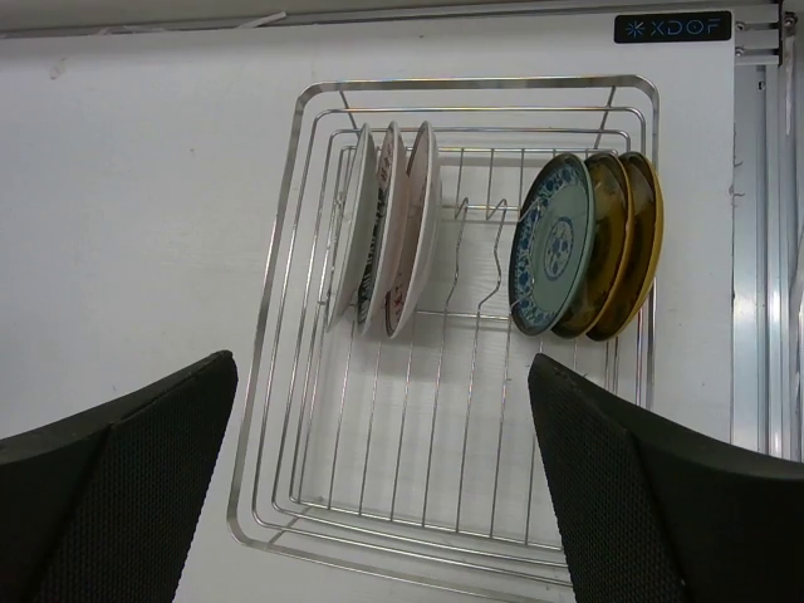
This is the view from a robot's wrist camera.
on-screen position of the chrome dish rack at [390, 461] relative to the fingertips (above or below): Below.
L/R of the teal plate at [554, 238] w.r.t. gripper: Right.
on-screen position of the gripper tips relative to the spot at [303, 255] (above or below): Below.
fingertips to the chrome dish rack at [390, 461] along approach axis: 10.5 centimetres.
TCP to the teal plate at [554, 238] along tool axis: 23.2 centimetres.
